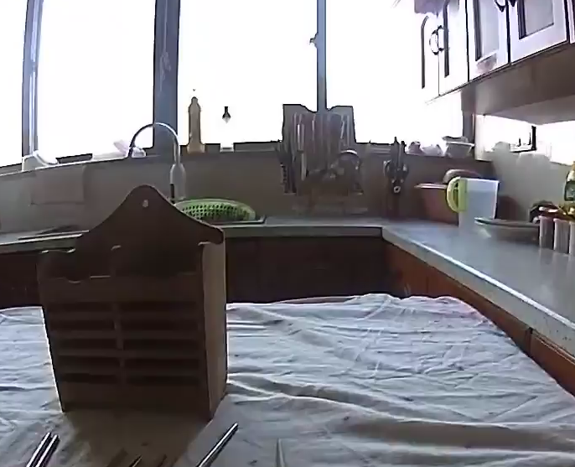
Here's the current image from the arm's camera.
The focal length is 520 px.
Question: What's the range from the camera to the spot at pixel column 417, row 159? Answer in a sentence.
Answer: From the viewpoint of this photo, the spot at pixel column 417, row 159 is 198 centimetres away.

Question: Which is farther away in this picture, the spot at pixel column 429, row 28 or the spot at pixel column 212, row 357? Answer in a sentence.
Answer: For the spot at pixel column 429, row 28 versus the spot at pixel column 212, row 357, the deeper object is the spot at pixel column 429, row 28.

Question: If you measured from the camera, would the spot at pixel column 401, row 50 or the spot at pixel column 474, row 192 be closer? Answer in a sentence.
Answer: Between the spot at pixel column 401, row 50 and the spot at pixel column 474, row 192, the lens is nearest to the spot at pixel column 474, row 192.

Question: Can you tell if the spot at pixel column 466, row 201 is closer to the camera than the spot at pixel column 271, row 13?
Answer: yes

